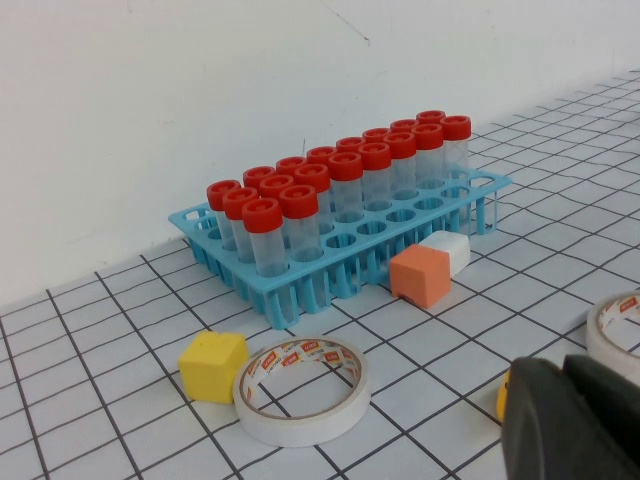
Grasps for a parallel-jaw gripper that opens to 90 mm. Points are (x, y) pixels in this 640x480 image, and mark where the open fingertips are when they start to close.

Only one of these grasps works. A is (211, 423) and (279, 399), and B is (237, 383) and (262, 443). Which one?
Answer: A

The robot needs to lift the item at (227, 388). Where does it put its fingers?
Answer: [[201, 413], [297, 410]]

